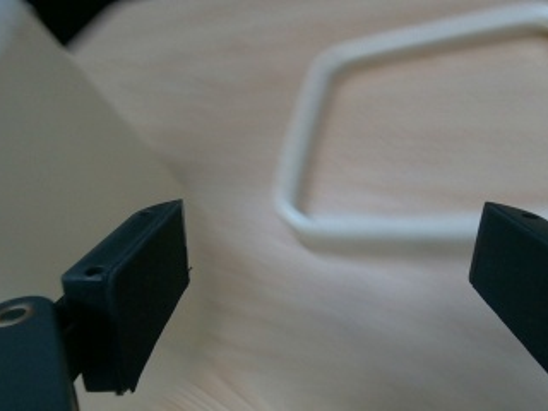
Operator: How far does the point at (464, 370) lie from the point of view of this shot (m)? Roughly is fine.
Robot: 0.14 meters.
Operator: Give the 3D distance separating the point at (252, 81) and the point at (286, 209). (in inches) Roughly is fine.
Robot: 6 inches.
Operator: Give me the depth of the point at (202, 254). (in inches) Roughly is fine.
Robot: 9 inches.
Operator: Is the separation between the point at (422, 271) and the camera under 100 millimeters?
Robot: Nope.
